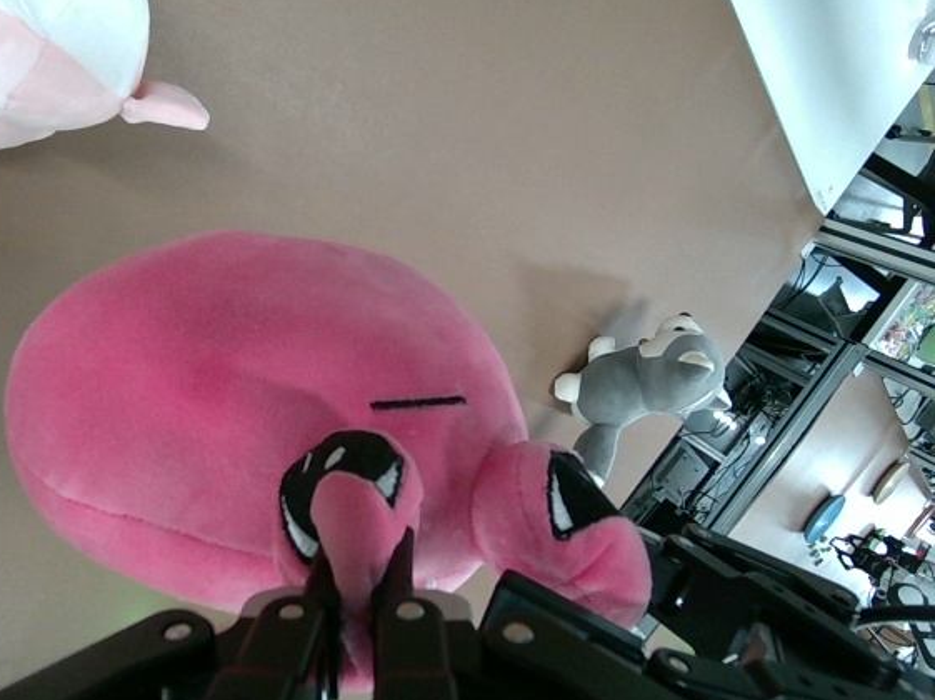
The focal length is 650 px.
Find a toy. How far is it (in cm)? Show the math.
Position in the image: (670, 374)
Endpoints: (580, 422), (712, 343)
Span in the image = √((712 - 580)² + (422 - 343)²) = 154 px
Actual span ≈ 19.2 cm
Distance = focal length · actual span / span in the image = 650 · 19.2 / 154 = 81.0 cm
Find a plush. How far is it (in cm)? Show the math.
Position in the image: (237, 404)
Endpoints: (43, 313), (648, 602)
Span in the image = √((648 - 43)² + (602 - 313)²) = 670 px
Actual span ≈ 19.4 cm
Distance = focal length · actual span / span in the image = 650 · 19.4 / 670 = 18.8 cm
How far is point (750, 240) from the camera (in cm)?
98.9
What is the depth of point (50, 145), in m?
0.416
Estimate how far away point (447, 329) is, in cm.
20.5
